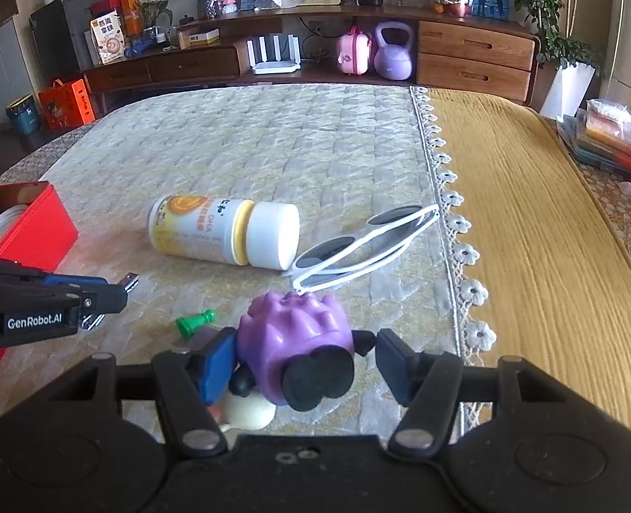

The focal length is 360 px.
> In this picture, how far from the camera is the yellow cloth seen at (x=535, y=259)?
240 mm
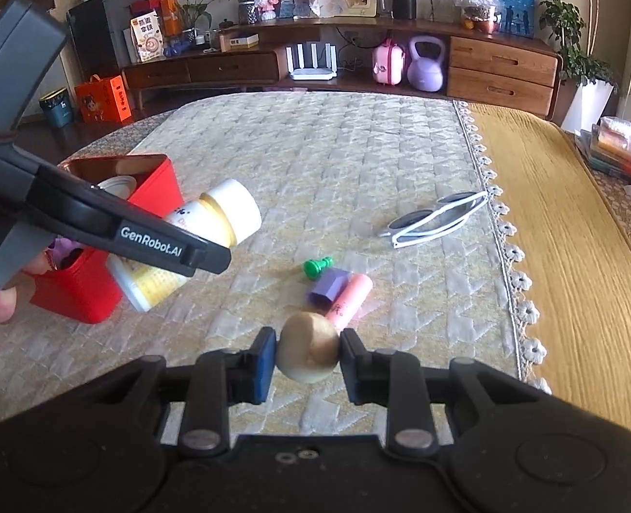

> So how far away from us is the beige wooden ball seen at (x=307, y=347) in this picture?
126 mm
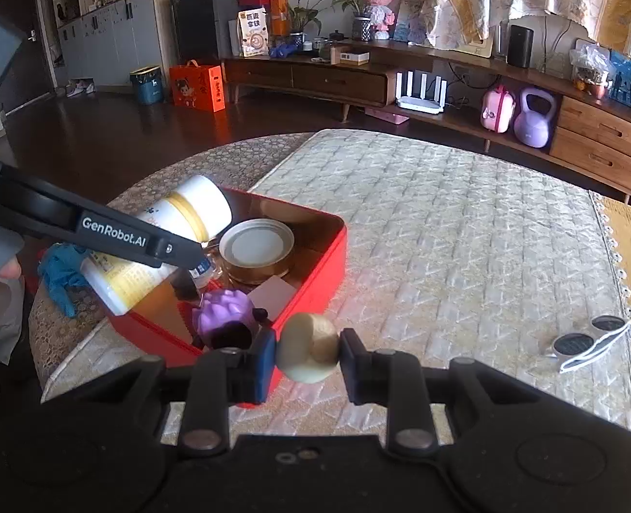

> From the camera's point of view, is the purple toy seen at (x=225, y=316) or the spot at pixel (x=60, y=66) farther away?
the spot at pixel (x=60, y=66)
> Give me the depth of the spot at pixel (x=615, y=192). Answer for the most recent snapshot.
1232 mm
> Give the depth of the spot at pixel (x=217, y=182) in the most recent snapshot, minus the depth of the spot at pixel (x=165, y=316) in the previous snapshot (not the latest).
252 mm
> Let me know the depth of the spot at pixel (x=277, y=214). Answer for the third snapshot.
371 mm
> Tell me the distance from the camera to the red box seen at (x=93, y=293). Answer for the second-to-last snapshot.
255 mm
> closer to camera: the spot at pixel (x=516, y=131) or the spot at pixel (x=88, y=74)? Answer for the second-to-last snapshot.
the spot at pixel (x=516, y=131)
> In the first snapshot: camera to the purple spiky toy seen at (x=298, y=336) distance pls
127 mm
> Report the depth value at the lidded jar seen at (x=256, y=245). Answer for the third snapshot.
362 mm
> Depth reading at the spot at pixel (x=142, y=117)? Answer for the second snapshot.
1987 mm
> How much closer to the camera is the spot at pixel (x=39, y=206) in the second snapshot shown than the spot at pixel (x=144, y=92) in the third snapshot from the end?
1905 mm
